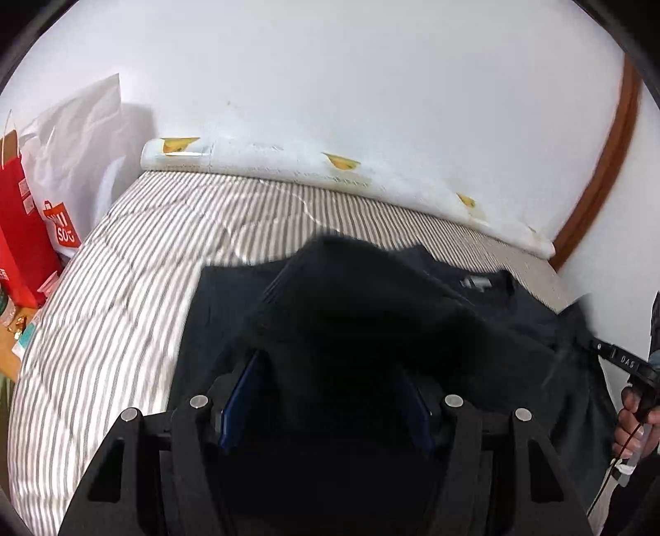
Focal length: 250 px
Q1. Which lies at the greater depth: the striped bed at (136, 289) or the point at (438, 395)? Answer in a sentence.
A1. The striped bed at (136, 289) is deeper.

Q2. Could you tell me how far apart the point at (130, 309) and the striped bed at (136, 289) really are? Roughly is fine. Tell me briefly.
A2. approx 2 centimetres

Q3. Quick one: how much further out is the point at (218, 284) than the point at (163, 316)? Roughly is fine. Answer in a sentence.
A3. I'd say 3 centimetres.

Q4. Along the viewing direction, how far away is the point at (155, 406)? Roughly is fine. Answer in a sentence.
A4. It's about 12 centimetres away.

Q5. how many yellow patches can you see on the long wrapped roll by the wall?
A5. three

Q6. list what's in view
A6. A striped bed, a dark garment, a long plastic-wrapped roll, a red bag, a white plastic bag, black gripper jaws and a hand holding a black device on the right.

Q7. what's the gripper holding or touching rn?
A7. black garment

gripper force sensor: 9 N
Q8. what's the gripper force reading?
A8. The gripper force sensor reads 9 N.

